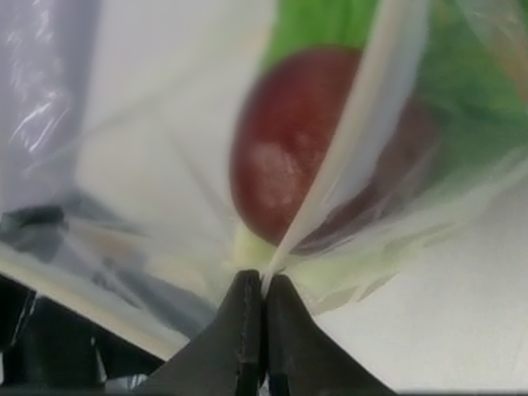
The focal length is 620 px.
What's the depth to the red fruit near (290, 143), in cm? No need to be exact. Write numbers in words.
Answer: sixteen centimetres
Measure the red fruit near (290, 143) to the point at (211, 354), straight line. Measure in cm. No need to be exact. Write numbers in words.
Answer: eight centimetres
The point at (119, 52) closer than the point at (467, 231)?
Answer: no
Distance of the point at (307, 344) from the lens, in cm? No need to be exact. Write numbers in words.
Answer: ten centimetres
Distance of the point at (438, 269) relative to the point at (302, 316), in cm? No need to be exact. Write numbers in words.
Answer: twenty-seven centimetres
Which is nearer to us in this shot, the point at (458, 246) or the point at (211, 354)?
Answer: the point at (211, 354)
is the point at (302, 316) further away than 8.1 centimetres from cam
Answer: yes
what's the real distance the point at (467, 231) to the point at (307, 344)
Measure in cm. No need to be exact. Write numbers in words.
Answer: twenty-eight centimetres
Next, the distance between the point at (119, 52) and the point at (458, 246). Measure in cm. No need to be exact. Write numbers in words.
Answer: forty-seven centimetres
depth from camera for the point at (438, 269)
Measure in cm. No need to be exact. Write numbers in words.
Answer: thirty-seven centimetres
